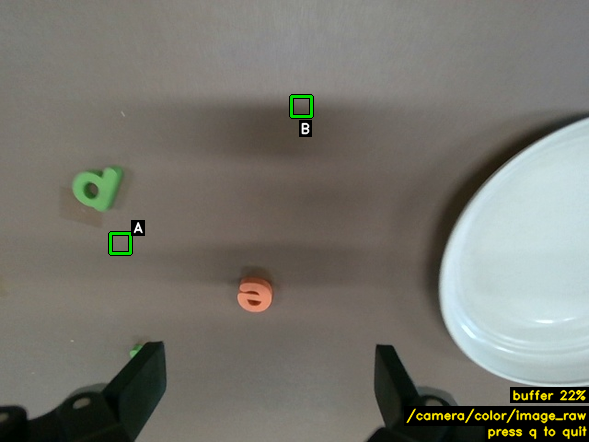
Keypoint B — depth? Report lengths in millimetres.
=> 218 millimetres.
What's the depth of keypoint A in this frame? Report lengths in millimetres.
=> 255 millimetres.
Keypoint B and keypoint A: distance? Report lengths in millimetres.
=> 160 millimetres.
